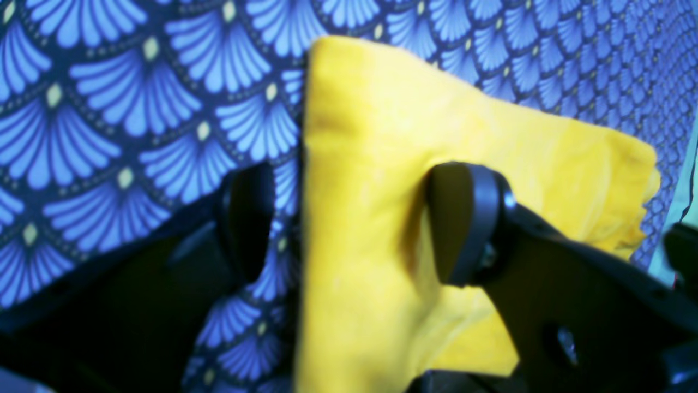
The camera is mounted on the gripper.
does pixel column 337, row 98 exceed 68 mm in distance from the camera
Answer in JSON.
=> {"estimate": true}
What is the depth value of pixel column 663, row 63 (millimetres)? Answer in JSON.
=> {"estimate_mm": 325}
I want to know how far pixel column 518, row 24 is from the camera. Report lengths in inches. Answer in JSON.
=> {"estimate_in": 6.9}
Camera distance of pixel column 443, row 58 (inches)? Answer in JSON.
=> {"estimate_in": 5.9}
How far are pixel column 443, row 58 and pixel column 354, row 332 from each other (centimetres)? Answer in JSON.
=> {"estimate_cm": 13.7}
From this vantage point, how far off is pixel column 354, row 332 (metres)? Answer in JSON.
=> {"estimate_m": 0.120}
